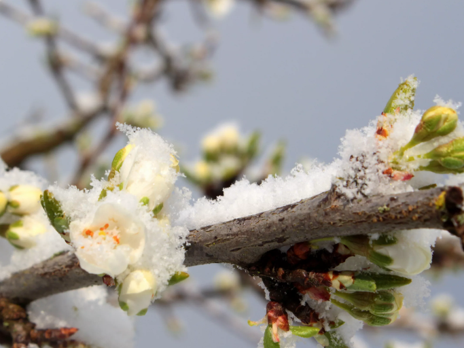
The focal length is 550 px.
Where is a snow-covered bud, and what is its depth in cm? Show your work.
Location: (392, 253)
Edge pixels: (342, 241), (431, 262)
Size in the image = √((431 − 342)² + (262 − 241)²) = 91 px
Physical size ≈ 1.5 cm
Distance from the camera = focal length × physical size / size in the image = 550 × 1.5 / 91 = 9.1 cm
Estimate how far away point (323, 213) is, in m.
0.091
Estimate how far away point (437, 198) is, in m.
0.081
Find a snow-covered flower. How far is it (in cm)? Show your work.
Location: (108, 240)
Edge pixels: (75, 252), (145, 227)
Size in the image = √((145 − 75)² + (252 − 227)²) = 74 px
Physical size ≈ 1.3 cm
Distance from the camera = focal length × physical size / size in the image = 550 × 1.3 / 74 = 9.7 cm
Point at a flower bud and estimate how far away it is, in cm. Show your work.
Location: (374, 301)
Edge pixels: (334, 294), (401, 303)
Size in the image = √((401 − 334)² + (303 − 294)²) = 68 px
Physical size ≈ 1.2 cm
Distance from the camera = focal length × physical size / size in the image = 550 × 1.2 / 68 = 9.7 cm
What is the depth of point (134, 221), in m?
0.094
